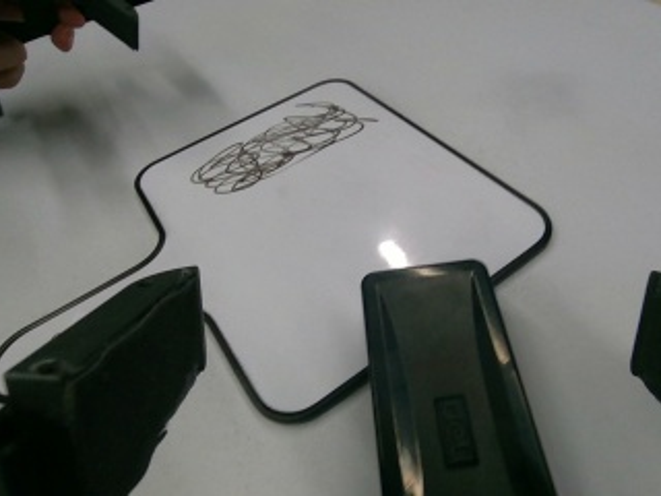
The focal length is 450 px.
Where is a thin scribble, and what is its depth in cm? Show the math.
Pixel: (296, 139)
Opposite edges: (197, 183), (346, 110)
Apparent size = √((346 − 197)² + (183 − 110)²) = 166 px
True size ≈ 10.5 cm
Distance = focal length × true size / apparent size = 450 × 10.5 / 166 = 28.5 cm
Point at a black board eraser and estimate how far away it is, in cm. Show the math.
Pixel: (457, 439)
Opposite edges: (373, 392), (519, 376)
Apparent size = √((519 − 373)² + (392 − 376)²) = 147 px
True size ≈ 4.6 cm
Distance = focal length × true size / apparent size = 450 × 4.6 / 147 = 14.1 cm
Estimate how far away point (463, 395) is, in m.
0.139
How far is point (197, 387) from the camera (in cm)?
18.5
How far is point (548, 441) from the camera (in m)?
0.154
